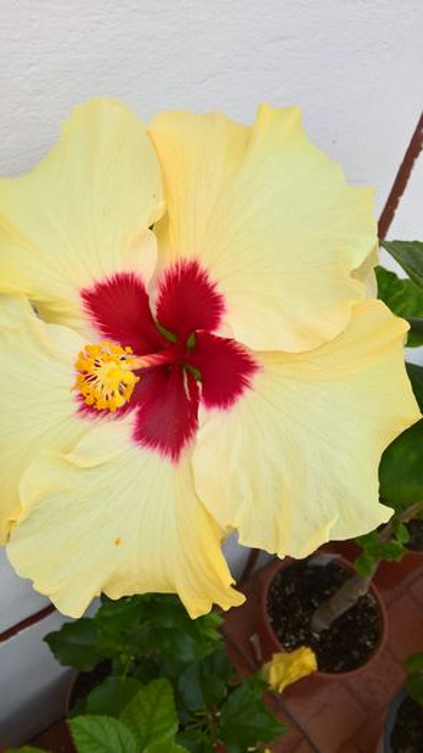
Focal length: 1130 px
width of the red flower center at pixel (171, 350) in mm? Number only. 60
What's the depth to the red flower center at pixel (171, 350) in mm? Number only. 401
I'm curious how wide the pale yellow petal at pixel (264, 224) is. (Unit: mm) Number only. 87
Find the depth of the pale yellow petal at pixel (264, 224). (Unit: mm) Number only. 360
